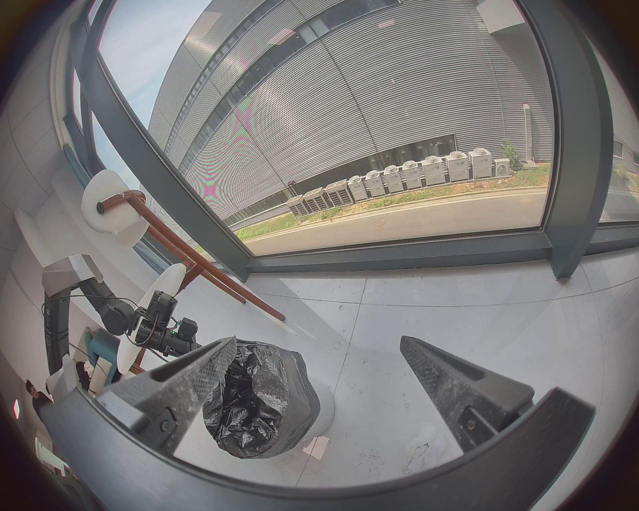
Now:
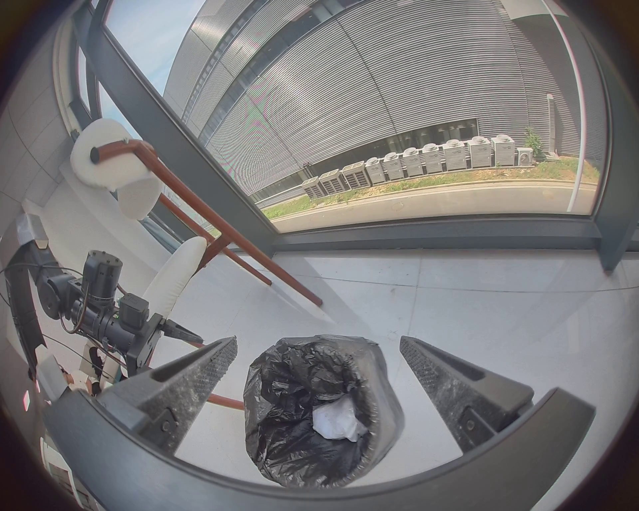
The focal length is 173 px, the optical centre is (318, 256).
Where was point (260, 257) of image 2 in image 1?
[227, 281]
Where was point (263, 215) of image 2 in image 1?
[239, 238]
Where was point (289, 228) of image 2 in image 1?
[264, 250]
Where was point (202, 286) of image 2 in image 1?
[185, 304]
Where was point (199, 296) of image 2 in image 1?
[183, 313]
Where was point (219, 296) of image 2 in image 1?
[200, 314]
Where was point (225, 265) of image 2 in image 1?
[207, 284]
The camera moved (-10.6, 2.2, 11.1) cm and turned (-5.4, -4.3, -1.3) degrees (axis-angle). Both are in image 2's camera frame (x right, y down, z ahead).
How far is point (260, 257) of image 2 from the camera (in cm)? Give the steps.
Match in image 1: (227, 281)
Lens distortion: too large to triangulate
Estimated depth ≈ 43.6 cm
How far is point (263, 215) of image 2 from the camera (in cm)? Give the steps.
Match in image 1: (239, 238)
Lens distortion: small
Corrected for the turn = (239, 238) rotated by (5.4, 4.3, 1.3) degrees = (254, 220)
Disparity in x = 254 − 263 = -9 px, too small to triangulate
Estimated depth ≈ 93.6 cm
